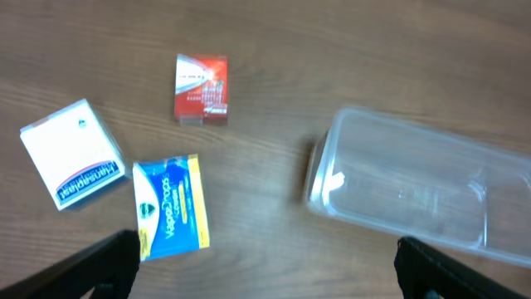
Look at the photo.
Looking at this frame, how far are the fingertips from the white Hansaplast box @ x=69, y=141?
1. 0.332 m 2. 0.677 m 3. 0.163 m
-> 1
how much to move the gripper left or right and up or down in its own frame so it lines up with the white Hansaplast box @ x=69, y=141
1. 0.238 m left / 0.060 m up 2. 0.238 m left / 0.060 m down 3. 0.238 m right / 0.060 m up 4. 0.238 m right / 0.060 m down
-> 2
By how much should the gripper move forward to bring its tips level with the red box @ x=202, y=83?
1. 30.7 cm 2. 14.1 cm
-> 1
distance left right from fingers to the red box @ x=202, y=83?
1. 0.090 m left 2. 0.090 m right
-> 1
